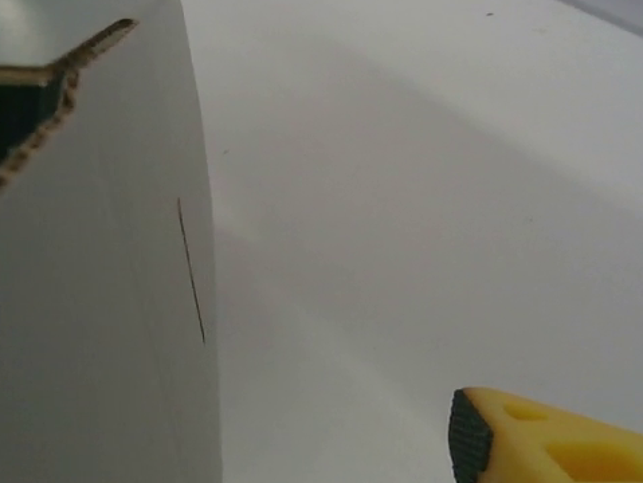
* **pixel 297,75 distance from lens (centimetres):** 41.3
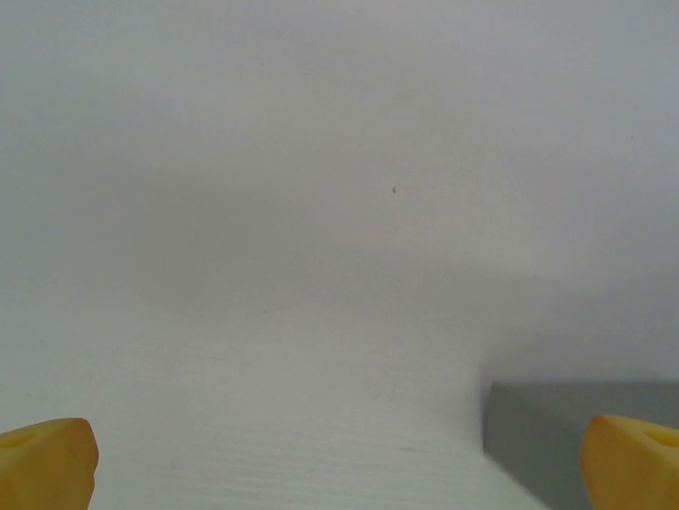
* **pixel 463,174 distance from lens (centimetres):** 31.1
